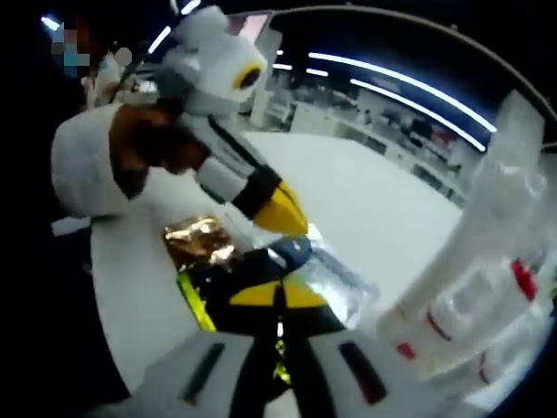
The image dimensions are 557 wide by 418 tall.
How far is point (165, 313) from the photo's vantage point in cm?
11.1

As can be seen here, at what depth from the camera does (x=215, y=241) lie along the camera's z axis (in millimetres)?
185

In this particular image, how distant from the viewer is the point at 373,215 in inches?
12.65

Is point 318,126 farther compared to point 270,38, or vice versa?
point 270,38

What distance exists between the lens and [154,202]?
202mm

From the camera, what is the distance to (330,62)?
3601mm

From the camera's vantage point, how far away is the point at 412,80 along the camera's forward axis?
279.0cm

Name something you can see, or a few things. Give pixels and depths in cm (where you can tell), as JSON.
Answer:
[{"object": "upright tubes", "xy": [475, 278]}, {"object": "white sleeve", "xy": [91, 159]}, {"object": "gold packet", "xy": [198, 240], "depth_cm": 17.8}, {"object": "clear sachet", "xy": [335, 280]}]

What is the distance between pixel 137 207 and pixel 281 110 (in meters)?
3.400

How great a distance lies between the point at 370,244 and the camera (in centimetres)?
24.7

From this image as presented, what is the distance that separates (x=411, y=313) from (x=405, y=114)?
4985 mm

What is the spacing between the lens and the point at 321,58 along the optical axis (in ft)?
11.886

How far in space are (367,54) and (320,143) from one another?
442.2 cm

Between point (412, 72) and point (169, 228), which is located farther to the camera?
point (412, 72)

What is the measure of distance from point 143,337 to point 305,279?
15.1cm

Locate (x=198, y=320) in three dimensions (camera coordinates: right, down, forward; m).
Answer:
(-0.058, 0.082, 0.115)

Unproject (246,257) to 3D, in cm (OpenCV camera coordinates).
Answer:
(-3.1, 4.7, 17.9)

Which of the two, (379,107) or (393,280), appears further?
(379,107)
